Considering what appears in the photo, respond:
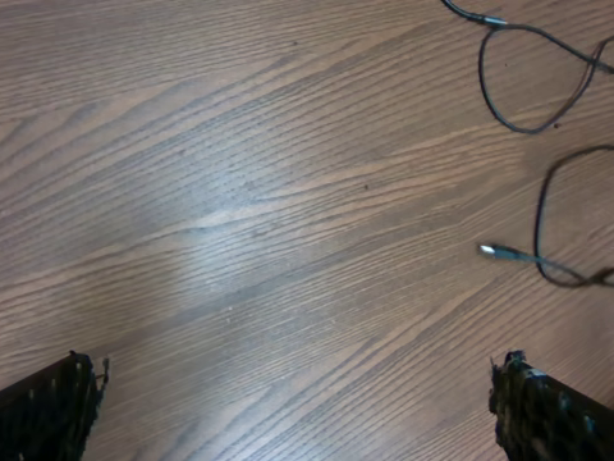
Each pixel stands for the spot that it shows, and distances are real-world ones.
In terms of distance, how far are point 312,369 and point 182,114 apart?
0.851ft

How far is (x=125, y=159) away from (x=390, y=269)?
26.5 cm

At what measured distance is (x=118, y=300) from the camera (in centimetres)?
34.2

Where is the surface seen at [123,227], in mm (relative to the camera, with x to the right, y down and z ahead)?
(-154, -3, 346)

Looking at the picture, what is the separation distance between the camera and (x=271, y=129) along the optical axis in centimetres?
38.8

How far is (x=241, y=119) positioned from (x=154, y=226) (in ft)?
0.41

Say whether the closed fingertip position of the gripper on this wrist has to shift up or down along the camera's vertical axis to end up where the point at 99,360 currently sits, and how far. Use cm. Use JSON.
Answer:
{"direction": "down", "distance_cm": 7.2}

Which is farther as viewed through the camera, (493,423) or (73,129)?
(493,423)

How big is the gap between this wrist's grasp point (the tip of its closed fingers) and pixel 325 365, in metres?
0.31

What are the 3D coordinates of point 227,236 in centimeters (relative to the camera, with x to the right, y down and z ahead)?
(-7.1, 0.5, 37.1)

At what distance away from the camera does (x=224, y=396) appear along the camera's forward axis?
362 millimetres

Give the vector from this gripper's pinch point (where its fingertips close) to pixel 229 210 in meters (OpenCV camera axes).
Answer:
(-0.067, -0.052, 0.278)

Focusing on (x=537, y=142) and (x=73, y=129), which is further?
(x=537, y=142)

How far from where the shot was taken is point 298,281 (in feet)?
1.27

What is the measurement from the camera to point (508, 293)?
1.488 ft

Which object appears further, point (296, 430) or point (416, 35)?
point (416, 35)

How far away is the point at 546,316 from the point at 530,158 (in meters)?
0.18

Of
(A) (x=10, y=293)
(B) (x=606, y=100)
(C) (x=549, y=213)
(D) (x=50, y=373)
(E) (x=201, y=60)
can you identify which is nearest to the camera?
(D) (x=50, y=373)

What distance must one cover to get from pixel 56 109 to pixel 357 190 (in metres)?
0.27

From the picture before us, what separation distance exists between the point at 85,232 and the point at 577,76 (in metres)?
0.57

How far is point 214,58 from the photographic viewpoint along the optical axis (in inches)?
14.84

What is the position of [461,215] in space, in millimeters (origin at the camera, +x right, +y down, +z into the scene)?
(163, -16, 442)

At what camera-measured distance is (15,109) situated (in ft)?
1.08

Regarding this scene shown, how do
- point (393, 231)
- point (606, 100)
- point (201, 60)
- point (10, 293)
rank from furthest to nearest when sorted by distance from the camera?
1. point (606, 100)
2. point (393, 231)
3. point (201, 60)
4. point (10, 293)

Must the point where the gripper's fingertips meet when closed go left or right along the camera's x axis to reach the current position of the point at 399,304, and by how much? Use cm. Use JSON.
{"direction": "right", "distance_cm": 9.4}

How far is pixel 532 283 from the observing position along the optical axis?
46.4 cm

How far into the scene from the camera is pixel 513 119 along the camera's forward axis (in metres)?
0.47
